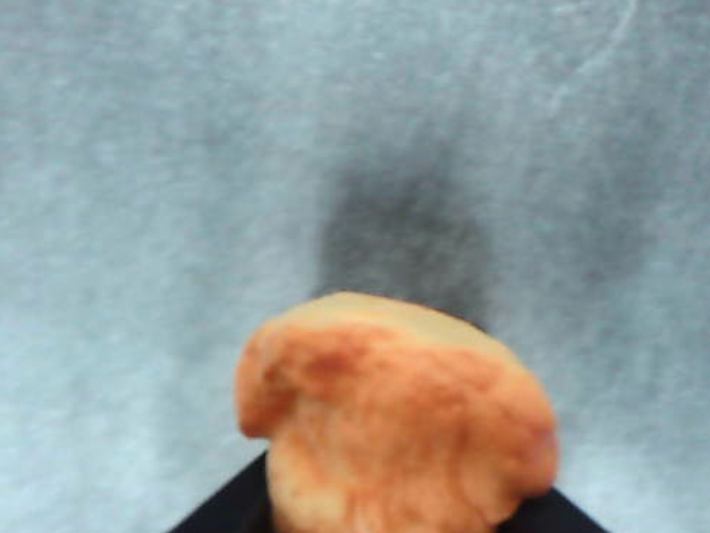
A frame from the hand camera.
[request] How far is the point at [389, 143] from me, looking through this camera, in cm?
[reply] approximately 12.1 centimeters
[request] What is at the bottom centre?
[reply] It is a golden-brown, lumpy piece that looks like bread.
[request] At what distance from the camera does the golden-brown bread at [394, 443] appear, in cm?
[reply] approximately 8.4 centimeters
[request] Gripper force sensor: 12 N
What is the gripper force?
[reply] 12 N
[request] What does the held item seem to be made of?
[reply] It looks like baked dough, or something made to look like it.
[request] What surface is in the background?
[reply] A blurry, pale blue-grey surface.
